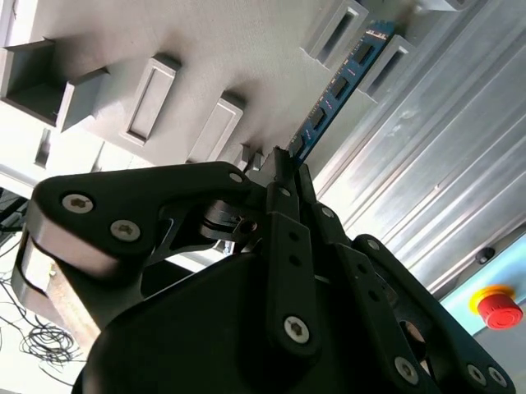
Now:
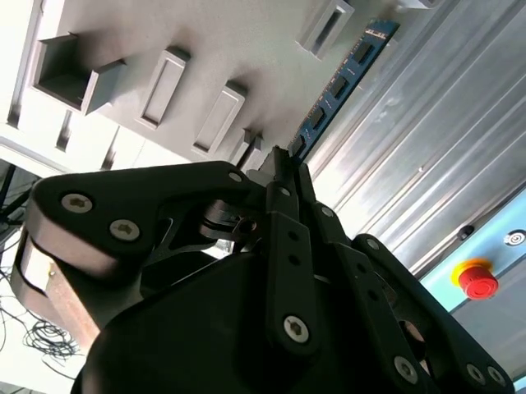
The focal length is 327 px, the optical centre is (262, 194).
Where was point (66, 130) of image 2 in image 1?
[46, 145]
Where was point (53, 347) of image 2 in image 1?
[49, 353]
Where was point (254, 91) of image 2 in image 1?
[253, 103]
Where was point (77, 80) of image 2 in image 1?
[54, 91]
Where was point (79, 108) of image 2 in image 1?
[53, 124]
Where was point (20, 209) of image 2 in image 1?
[15, 215]
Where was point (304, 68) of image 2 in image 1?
[310, 77]
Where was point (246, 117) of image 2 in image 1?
[245, 132]
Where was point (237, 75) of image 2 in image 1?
[235, 86]
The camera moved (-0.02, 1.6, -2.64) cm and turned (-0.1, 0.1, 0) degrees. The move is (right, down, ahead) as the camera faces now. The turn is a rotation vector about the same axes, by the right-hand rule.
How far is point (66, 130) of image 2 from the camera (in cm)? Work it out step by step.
Match in image 1: (46, 145)
Lens distortion: small
With the camera's turn undone = (46, 145) rotated by (0.1, -0.1, 0) degrees = (45, 144)
Shift in x = 45 - 66 = -21 px
Pixels from centre = 45 - 262 = -217 px
Depth = (focal length · move right - pixels from centre · move ahead) / shift = (327 · (-0.02) - (-217) · (-2.64)) / (-21) = (-6.54 - 572.88) / (-21) = -579.42 / (-21) = 27.6 cm
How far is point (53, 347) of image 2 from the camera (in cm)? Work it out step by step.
Match in image 1: (49, 353)
Lens distortion: small
With the camera's turn undone = (49, 353) rotated by (0.1, -0.1, 0) degrees = (48, 352)
Shift in x = 48 - 53 = -5 px, too small to triangulate
Depth by eye ≈ 159.7 cm
